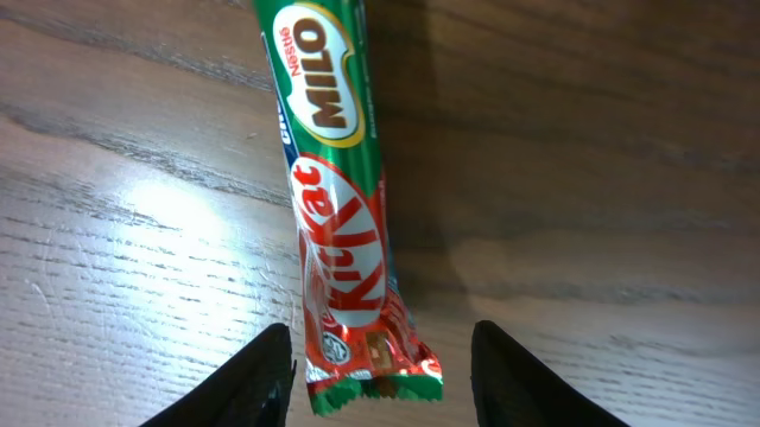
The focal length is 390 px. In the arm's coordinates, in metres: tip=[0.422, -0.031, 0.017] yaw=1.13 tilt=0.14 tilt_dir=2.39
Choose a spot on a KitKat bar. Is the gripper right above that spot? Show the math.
KitKat bar: at (371, 359)
Where the gripper would land: (375, 351)
Gap right in the image: about -0.001 m
Gap up in the image: about -0.003 m
Image right, in the arm's axes = (cos(yaw), sin(yaw)) = (cos(1.13), sin(1.13)) = (0.427, 0.904)
Image up, in the arm's axes = (-sin(yaw), cos(yaw)) = (-0.904, 0.427)
Move = gap right * image right + gap up * image up = -0.001 * (0.427, 0.904) + (-0.003) * (-0.904, 0.427) = (0.002, -0.002) m
Target = tip + move = (0.422, -0.031) + (0.002, -0.002) = (0.424, -0.033) m
Distance to move = sqrt(0.002^2 + (-0.002)^2) = 0.003 m
Lined up (within 0.02 m)? 0.003 < 0.02, so yes
